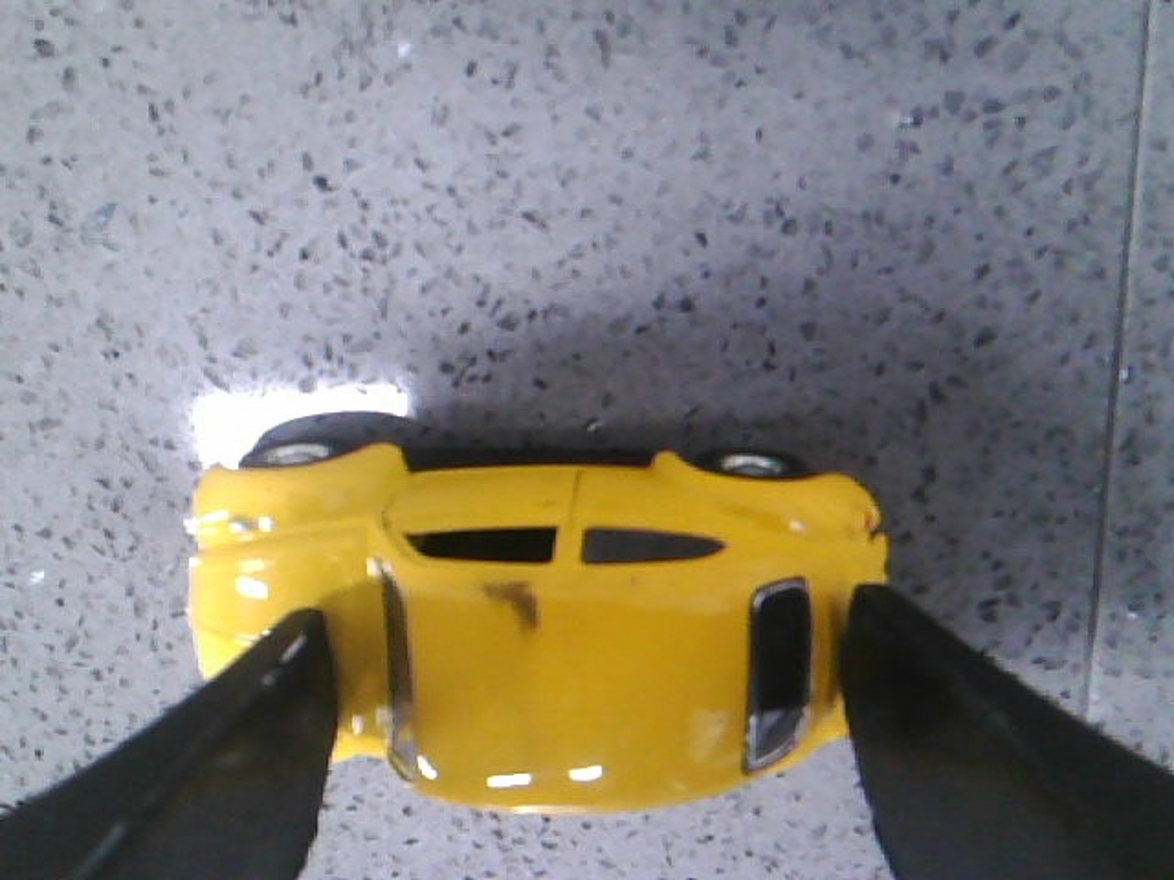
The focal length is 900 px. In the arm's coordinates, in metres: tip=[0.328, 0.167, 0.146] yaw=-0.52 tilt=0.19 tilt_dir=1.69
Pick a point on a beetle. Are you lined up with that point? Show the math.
Beetle: pixel (571, 642)
Spot straight below the gripper: (604, 666)
Offset right in the picture ≈ -0.003 m
Offset up in the picture ≈ 0.006 m
Picture right, in the arm's axes = (cos(yaw), sin(yaw)) = (cos(-0.52), sin(-0.52)) = (0.868, -0.497)
Picture up, in the arm's axes = (-sin(yaw), cos(yaw)) = (0.497, 0.868)
Move = offset right × picture right + offset up × picture up = -0.003 × (0.868, -0.497) + 0.006 × (0.497, 0.868) = (0.000, 0.007) m
Goal = tip + move = (0.328, 0.167) + (0.000, 0.007) = (0.328, 0.174) m
Distance to move = √(0.000² + 0.007²) = 0.007 m
Lined up (within 0.02 m)? 0.007 < 0.02, so yes
